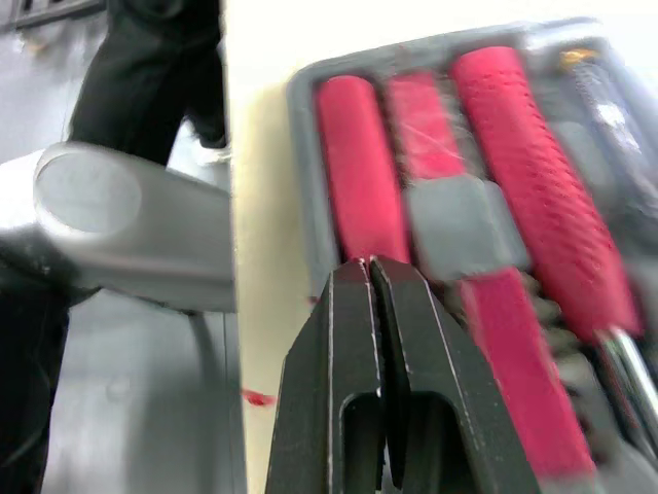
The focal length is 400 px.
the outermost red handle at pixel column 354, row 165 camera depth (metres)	0.120
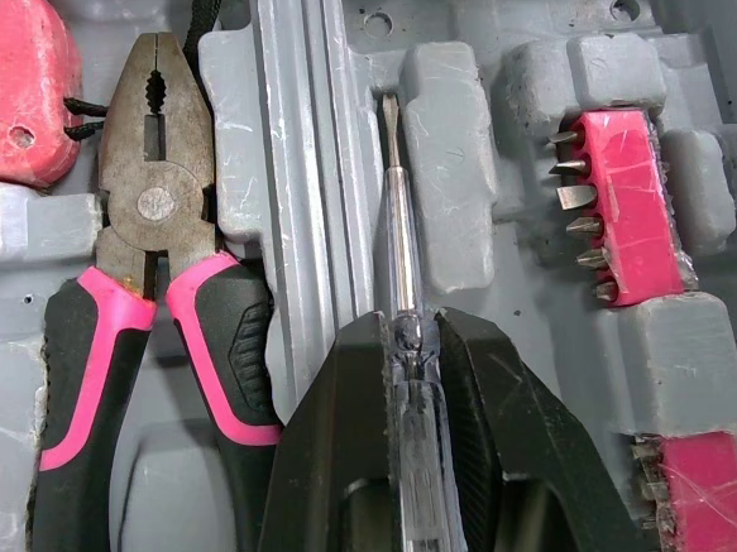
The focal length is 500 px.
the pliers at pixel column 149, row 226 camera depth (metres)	0.112
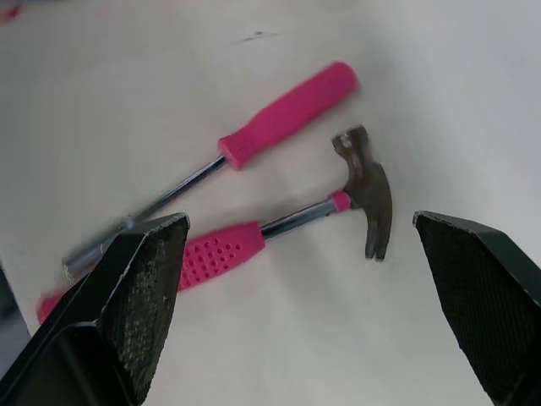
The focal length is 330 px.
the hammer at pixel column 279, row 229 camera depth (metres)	0.174
